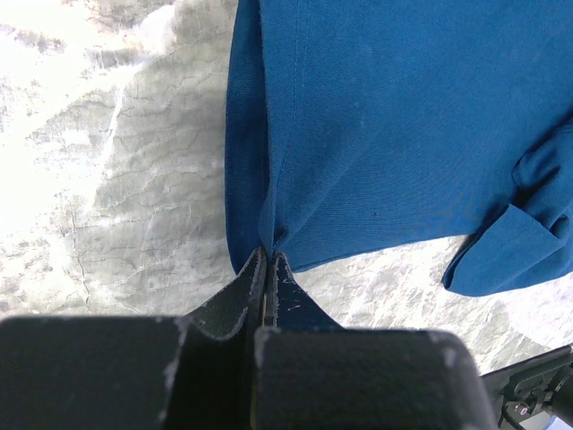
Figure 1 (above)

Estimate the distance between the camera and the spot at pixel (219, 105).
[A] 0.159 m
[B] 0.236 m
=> [A] 0.159 m
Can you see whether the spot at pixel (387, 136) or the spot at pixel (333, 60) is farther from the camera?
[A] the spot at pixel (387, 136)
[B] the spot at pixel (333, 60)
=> [A] the spot at pixel (387, 136)
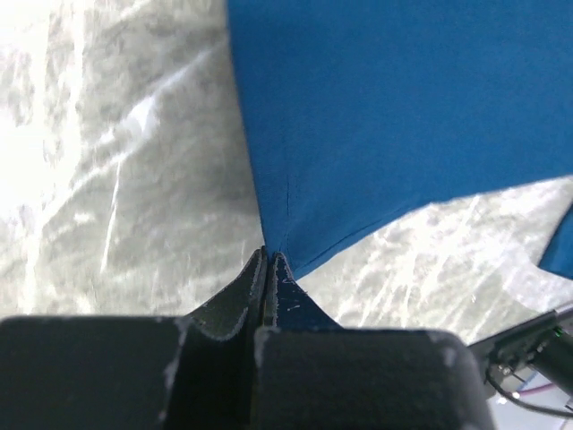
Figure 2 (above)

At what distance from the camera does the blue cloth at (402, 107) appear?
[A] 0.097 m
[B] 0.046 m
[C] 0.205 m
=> [C] 0.205 m
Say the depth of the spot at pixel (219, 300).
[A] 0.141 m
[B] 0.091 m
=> [B] 0.091 m
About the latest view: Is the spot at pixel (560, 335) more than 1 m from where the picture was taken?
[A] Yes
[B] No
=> [B] No
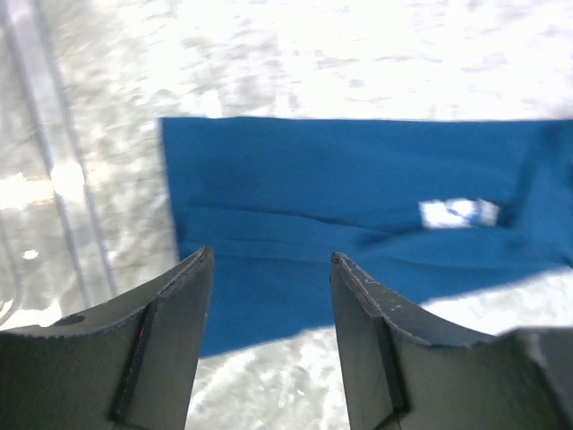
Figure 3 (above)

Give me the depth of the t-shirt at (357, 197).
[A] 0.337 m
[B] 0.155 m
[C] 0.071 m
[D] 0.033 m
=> [A] 0.337 m
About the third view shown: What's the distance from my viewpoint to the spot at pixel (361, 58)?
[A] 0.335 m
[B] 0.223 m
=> [A] 0.335 m
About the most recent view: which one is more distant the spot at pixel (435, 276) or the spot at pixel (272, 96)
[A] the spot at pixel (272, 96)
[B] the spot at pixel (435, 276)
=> [B] the spot at pixel (435, 276)
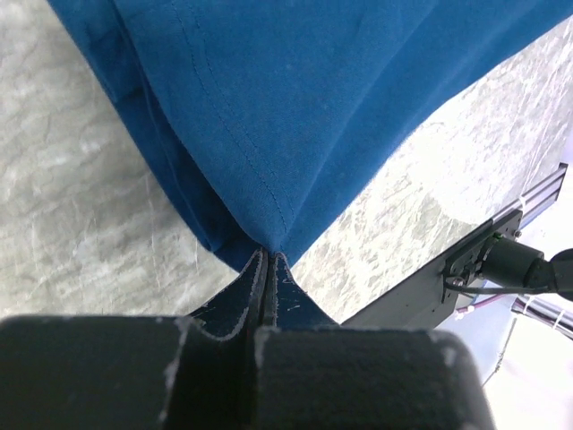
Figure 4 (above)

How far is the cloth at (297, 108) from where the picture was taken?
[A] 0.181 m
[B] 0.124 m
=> [A] 0.181 m
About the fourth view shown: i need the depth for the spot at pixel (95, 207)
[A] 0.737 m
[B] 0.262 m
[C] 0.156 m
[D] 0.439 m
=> [C] 0.156 m
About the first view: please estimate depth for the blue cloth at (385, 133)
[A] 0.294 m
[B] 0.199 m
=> [B] 0.199 m
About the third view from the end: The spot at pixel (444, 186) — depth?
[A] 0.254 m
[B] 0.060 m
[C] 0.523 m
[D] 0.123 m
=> [A] 0.254 m
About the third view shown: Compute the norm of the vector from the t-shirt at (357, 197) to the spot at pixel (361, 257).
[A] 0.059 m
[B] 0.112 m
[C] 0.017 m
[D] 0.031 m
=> [A] 0.059 m
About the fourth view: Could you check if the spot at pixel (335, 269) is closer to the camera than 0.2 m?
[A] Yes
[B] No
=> [B] No
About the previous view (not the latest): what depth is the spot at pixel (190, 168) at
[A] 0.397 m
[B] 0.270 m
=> [B] 0.270 m
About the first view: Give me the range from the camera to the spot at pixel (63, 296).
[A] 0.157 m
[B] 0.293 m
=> [A] 0.157 m
